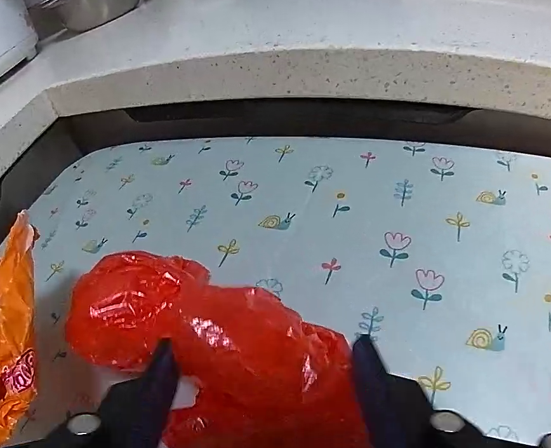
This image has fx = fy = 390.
larger camera distance the spot at pixel <510, 378> or the spot at pixel <137, 194>:
spot at pixel <137, 194>
straight-line distance the spot at pixel <31, 29> to the spot at pixel <56, 75> (centimetres):
23.1
estimated depth of the spot at pixel <56, 75> (centimetres):
36.5
the spot at pixel <200, 360>-the spot at pixel <524, 342> closer to camera:
spot at pixel <200, 360>
the spot at pixel <31, 29> camera depth (centimetres):
47.7
the spot at pixel <302, 373> distance to camera (centimetres):
10.5
est. distance the spot at pixel <302, 373> to the spot at pixel <524, 342> (centimetres):
11.6
